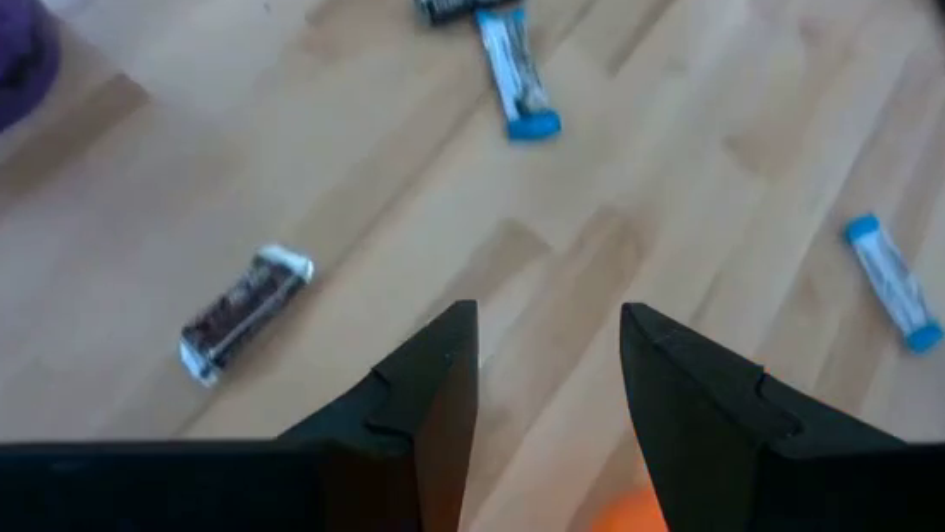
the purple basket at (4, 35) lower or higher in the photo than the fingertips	higher
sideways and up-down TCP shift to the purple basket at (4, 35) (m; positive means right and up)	(-0.236, 0.053)
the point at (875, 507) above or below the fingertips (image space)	below
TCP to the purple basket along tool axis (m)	0.166
